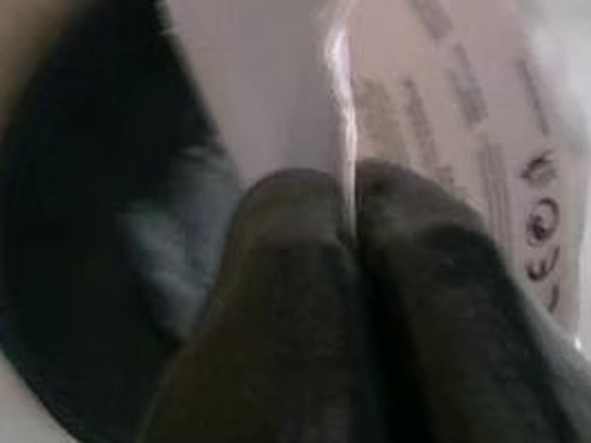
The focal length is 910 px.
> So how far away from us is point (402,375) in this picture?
0.065 metres
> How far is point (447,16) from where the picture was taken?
0.126 metres
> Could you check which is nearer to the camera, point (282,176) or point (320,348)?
Point (320,348)
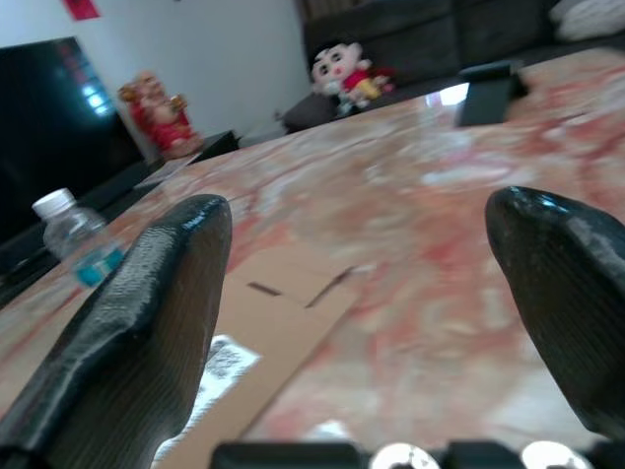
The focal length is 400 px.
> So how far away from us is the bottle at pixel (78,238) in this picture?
0.390 metres
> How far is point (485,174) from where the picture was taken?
0.409 metres
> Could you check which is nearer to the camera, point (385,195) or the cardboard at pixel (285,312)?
The cardboard at pixel (285,312)
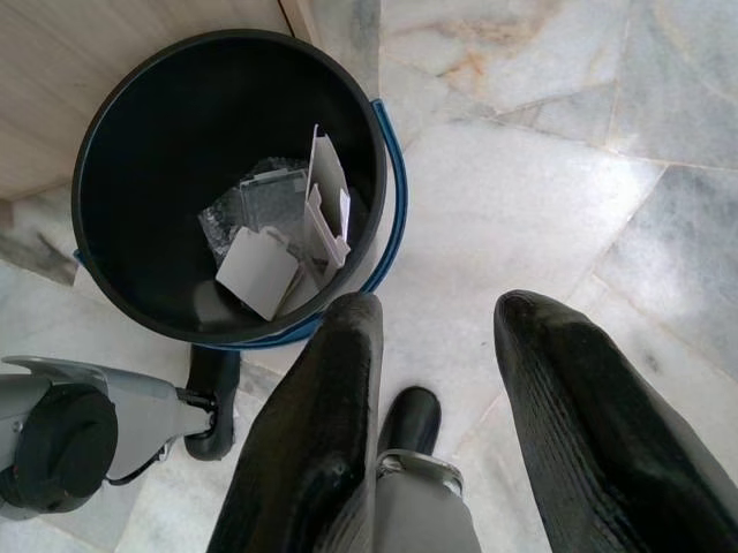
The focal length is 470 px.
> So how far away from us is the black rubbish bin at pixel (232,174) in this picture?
0.646 metres
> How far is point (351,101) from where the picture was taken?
0.439 metres
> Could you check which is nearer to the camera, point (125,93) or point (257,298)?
Point (125,93)
